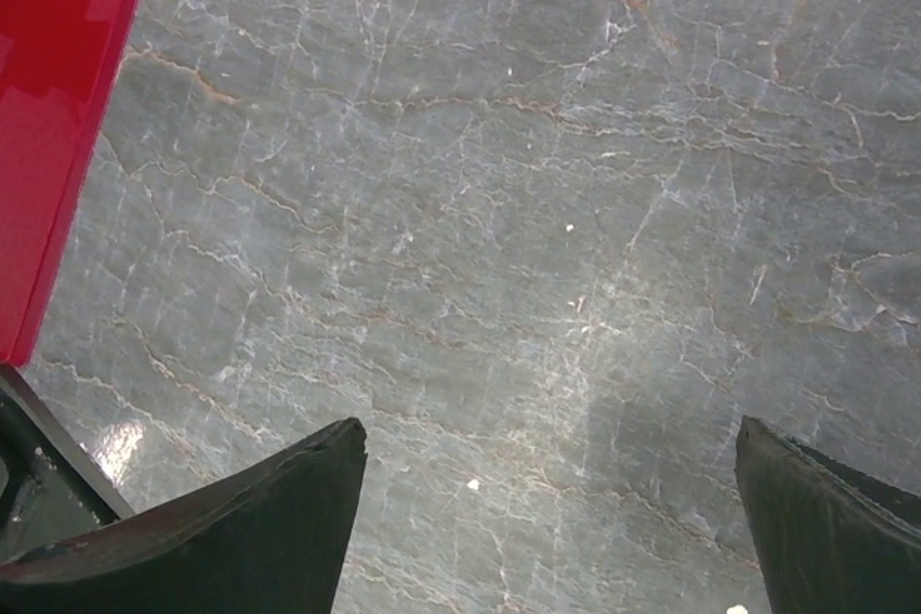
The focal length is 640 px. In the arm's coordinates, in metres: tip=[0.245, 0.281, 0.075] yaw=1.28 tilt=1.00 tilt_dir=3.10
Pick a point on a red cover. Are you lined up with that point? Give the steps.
Red cover: at (25, 55)
Going straight down, the gripper lands at: (622, 423)
Offset right in the picture ≈ -0.318 m
Offset up in the picture ≈ 0.190 m
Picture right, in the arm's axes = (cos(yaw), sin(yaw)) = (cos(1.28), sin(1.28)) = (0.287, 0.958)
Picture up, in the arm's axes = (-sin(yaw), cos(yaw)) = (-0.958, 0.287)
Move = offset right × picture right + offset up × picture up = -0.318 × (0.287, 0.958) + 0.190 × (-0.958, 0.287) = (-0.273, -0.250) m
Goal = tip + move = (0.245, 0.281) + (-0.273, -0.250) = (-0.028, 0.031) m
Length of the move = √((-0.273)² + (-0.250)²) = 0.370 m
Lined up (within 0.02 m)? 0.370 ≥ 0.02, so no
